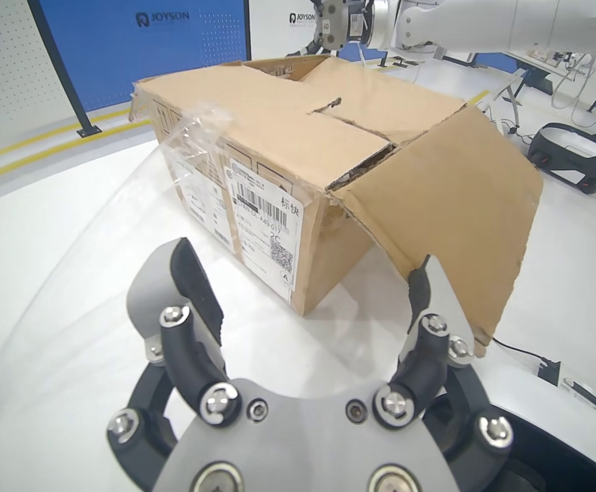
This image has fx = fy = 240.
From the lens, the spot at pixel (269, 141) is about 0.164 m away.
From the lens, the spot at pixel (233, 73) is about 0.250 m away.
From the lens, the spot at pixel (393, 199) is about 0.149 m away.
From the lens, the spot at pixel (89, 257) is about 0.281 m away.
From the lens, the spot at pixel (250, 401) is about 0.058 m away.
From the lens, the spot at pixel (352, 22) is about 0.349 m away.
